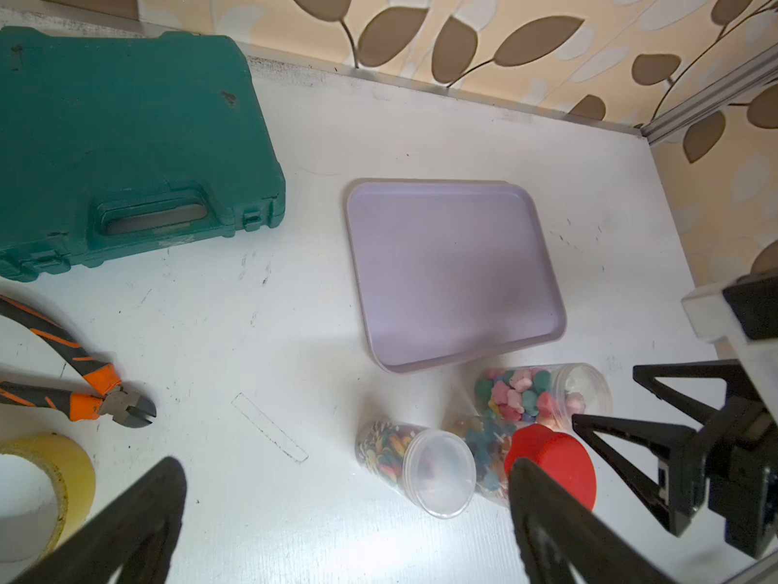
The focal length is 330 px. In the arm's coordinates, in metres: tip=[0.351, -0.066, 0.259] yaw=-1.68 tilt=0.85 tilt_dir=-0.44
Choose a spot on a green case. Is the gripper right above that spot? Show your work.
Green case: pixel (104, 138)
Going straight down, the gripper lands at: (260, 427)
Offset right in the image ≈ -0.152 m
Offset up in the image ≈ 0.219 m
Image right, in the arm's axes = (cos(yaw), sin(yaw)) = (cos(-1.68), sin(-1.68)) = (-0.109, -0.994)
Image up, in the arm's axes = (-sin(yaw), cos(yaw)) = (0.994, -0.109)
Move = offset right * image right + offset up * image up = -0.152 * (-0.109, -0.994) + 0.219 * (0.994, -0.109) = (0.234, 0.127) m
Target = tip + move = (0.351, -0.066) + (0.234, 0.127) = (0.585, 0.061) m
Distance to move = sqrt(0.234^2 + 0.127^2) = 0.266 m
Lined up (within 0.02 m)? 0.266 >= 0.02, so no
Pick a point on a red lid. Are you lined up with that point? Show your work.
Red lid: pixel (558, 453)
Going straight down, the gripper lands at: (260, 427)
Offset right in the image ≈ 0.221 m
Offset up in the image ≈ -0.018 m
Image right, in the arm's axes = (cos(yaw), sin(yaw)) = (cos(-1.68), sin(-1.68)) = (-0.109, -0.994)
Image up, in the arm's axes = (-sin(yaw), cos(yaw)) = (0.994, -0.109)
Move = offset right * image right + offset up * image up = 0.221 * (-0.109, -0.994) + (-0.018) * (0.994, -0.109) = (-0.042, -0.218) m
Target = tip + move = (0.351, -0.066) + (-0.042, -0.218) = (0.309, -0.284) m
Distance to move = sqrt((-0.042)^2 + (-0.218)^2) = 0.222 m
Lined up (within 0.02 m)? 0.222 >= 0.02, so no
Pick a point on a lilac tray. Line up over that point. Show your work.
Lilac tray: pixel (454, 270)
Going straight down, the gripper lands at: (260, 427)
Offset right in the image ≈ 0.231 m
Offset up in the image ≈ 0.174 m
Image right, in the arm's axes = (cos(yaw), sin(yaw)) = (cos(-1.68), sin(-1.68)) = (-0.109, -0.994)
Image up, in the arm's axes = (-sin(yaw), cos(yaw)) = (0.994, -0.109)
Move = offset right * image right + offset up * image up = 0.231 * (-0.109, -0.994) + 0.174 * (0.994, -0.109) = (0.148, -0.249) m
Target = tip + move = (0.351, -0.066) + (0.148, -0.249) = (0.499, -0.315) m
Distance to move = sqrt(0.148^2 + (-0.249)^2) = 0.290 m
Lined up to begin with (within 0.02 m)? 0.290 >= 0.02, so no
